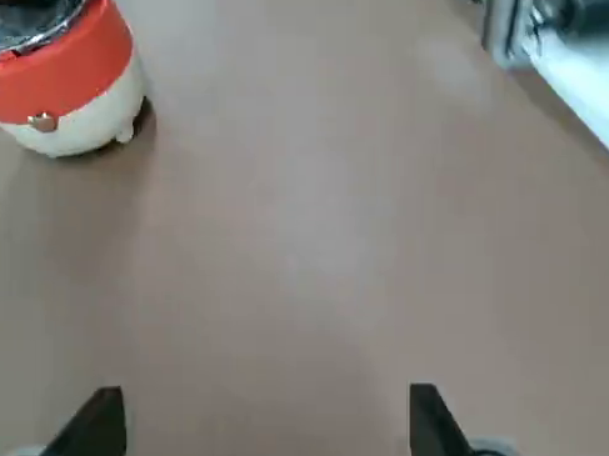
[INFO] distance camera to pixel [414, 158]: 19.8 inches
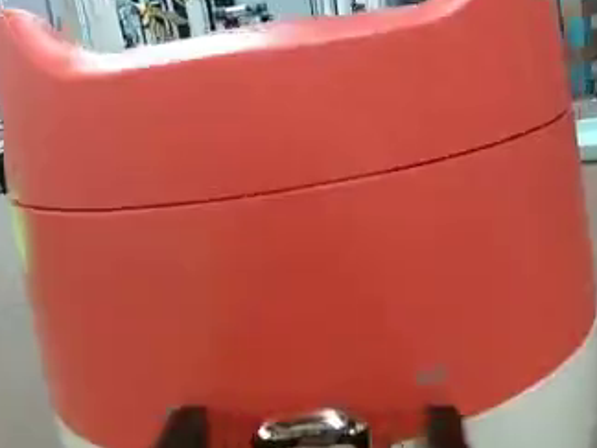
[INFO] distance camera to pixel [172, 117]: 5.8 inches
